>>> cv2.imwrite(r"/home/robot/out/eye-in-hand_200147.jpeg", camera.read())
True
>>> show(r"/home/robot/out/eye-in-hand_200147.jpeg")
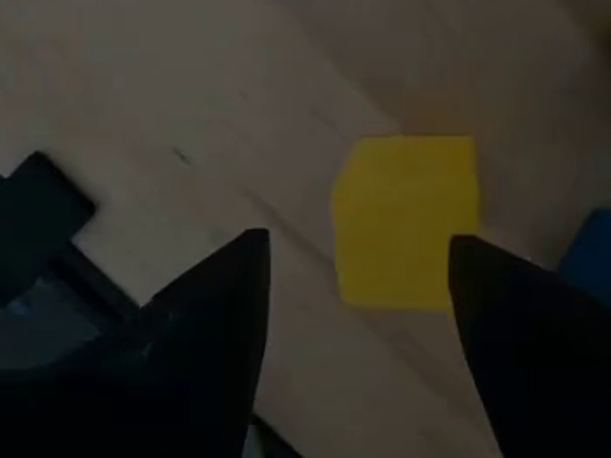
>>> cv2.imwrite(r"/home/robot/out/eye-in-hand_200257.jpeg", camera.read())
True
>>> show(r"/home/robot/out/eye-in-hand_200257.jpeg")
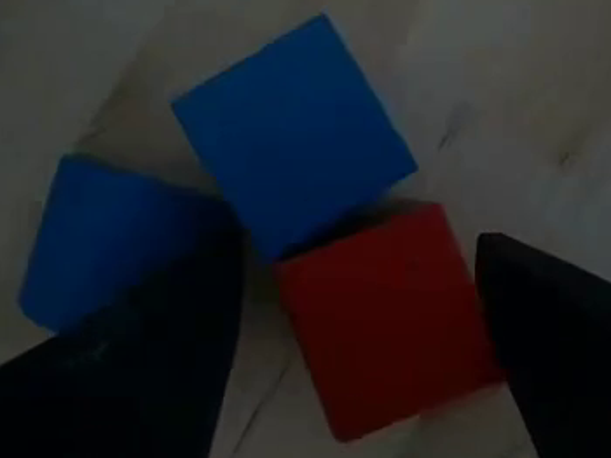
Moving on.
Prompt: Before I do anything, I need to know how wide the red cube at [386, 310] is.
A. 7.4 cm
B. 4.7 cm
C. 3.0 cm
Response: C

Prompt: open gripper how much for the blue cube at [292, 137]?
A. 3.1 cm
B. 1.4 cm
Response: A

